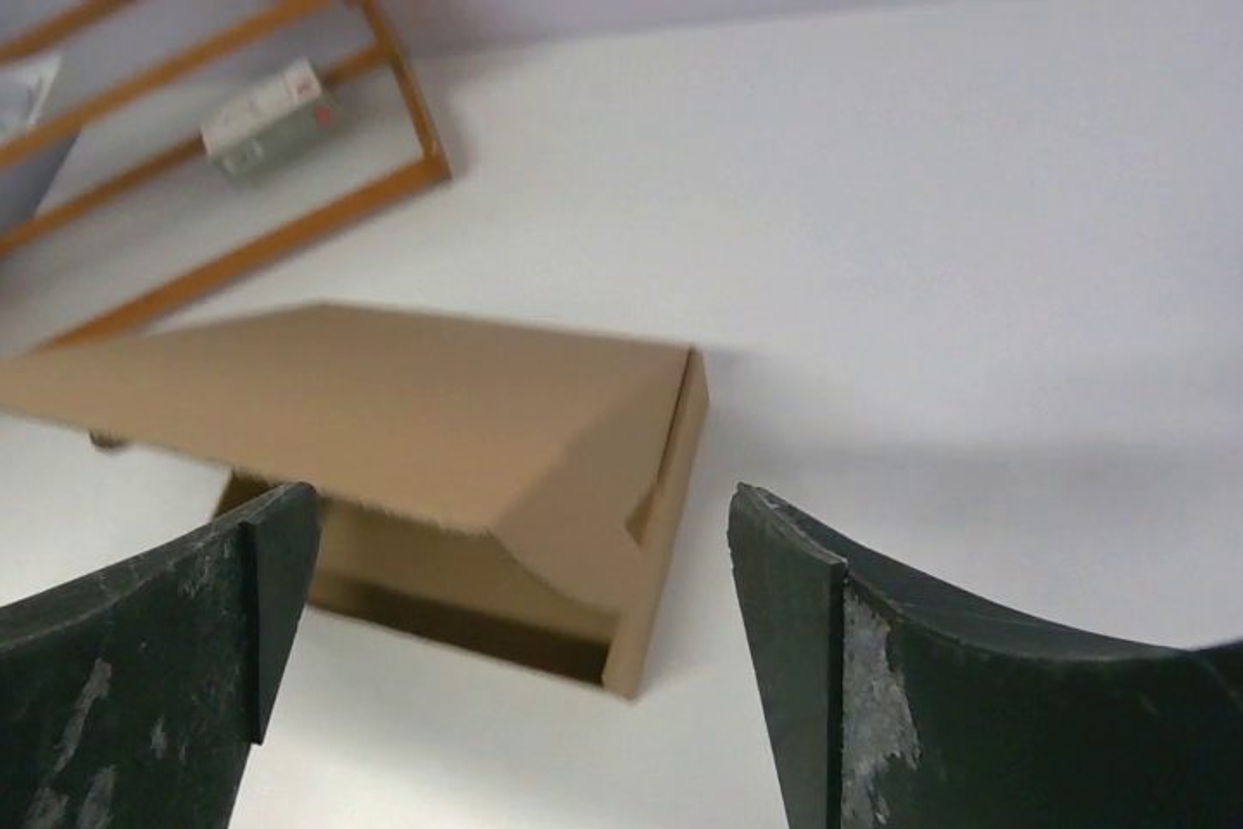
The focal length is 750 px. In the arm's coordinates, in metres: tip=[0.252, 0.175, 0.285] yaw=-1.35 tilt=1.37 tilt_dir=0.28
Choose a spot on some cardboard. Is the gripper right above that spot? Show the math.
Cardboard: at (489, 439)
Where the gripper would land: (685, 691)
Gap right in the picture ≈ -0.044 m
Gap up in the picture ≈ 0.065 m
Picture right, in the arm's axes = (cos(yaw), sin(yaw)) = (cos(-1.35), sin(-1.35)) = (0.219, -0.976)
Picture up, in the arm's axes = (-sin(yaw), cos(yaw)) = (0.976, 0.219)
Move = gap right × picture right + gap up × picture up = -0.044 × (0.219, -0.976) + 0.065 × (0.976, 0.219) = (0.054, 0.057) m
New position = tip + move = (0.252, 0.175) + (0.054, 0.057) = (0.306, 0.232) m
Length of the move = √(0.054² + 0.057²) = 0.079 m
Lined up (within 0.02 m)? 0.079 ≥ 0.02, so no
